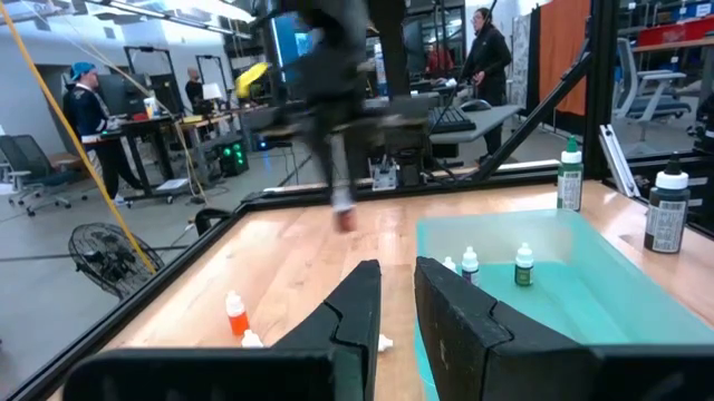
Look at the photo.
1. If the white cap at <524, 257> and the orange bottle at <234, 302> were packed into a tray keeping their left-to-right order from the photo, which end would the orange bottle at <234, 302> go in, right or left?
left
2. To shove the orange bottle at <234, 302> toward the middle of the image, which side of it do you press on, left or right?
left
